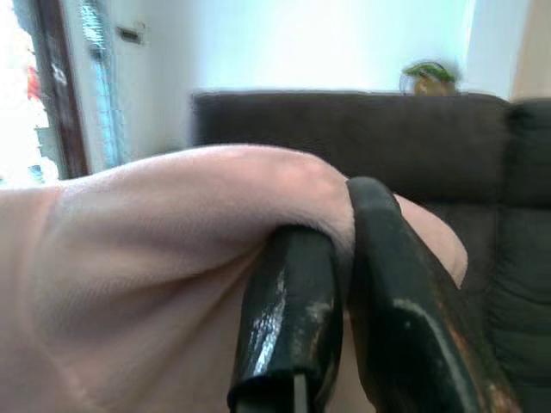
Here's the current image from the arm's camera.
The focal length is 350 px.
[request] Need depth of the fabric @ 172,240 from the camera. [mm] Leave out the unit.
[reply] 72
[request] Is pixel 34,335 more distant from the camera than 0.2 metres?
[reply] No.
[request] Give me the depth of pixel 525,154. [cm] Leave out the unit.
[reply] 69
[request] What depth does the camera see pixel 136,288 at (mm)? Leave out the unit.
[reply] 75
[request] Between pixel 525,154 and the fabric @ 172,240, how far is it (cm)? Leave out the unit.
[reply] 81
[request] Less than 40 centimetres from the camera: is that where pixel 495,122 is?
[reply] No.
